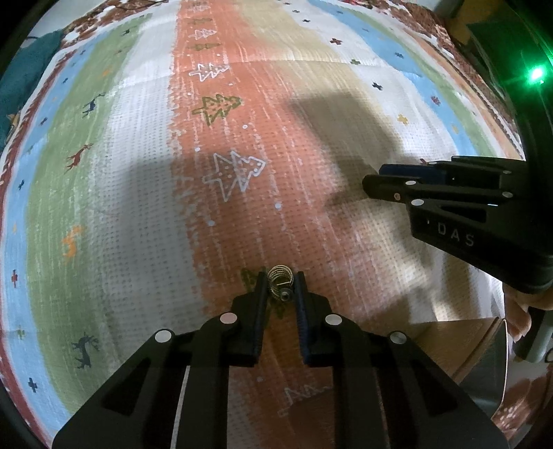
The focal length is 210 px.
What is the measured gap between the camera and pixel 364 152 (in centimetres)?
16.3

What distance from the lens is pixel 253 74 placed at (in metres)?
0.172

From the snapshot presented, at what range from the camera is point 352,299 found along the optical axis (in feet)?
0.419

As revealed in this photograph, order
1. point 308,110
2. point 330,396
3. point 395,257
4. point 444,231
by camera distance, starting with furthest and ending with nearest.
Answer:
point 308,110 > point 395,257 > point 330,396 > point 444,231

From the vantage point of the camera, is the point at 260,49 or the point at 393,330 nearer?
the point at 393,330

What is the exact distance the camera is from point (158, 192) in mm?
126

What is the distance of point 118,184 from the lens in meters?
0.121

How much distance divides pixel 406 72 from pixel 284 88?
247mm

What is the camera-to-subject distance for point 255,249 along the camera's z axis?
0.127 metres

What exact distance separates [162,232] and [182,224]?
1.5cm

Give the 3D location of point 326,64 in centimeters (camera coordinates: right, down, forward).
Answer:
(5.6, -20.0, 19.8)

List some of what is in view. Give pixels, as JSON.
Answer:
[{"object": "coiled ring", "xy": [281, 280]}]

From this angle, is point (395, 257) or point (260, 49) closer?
point (395, 257)

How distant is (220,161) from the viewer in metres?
0.139

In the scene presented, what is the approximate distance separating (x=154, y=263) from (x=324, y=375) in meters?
0.129

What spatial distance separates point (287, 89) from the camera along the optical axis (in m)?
0.171

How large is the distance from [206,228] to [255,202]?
35 millimetres

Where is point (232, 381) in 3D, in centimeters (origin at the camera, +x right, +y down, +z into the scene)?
(-2.8, 9.2, 10.0)
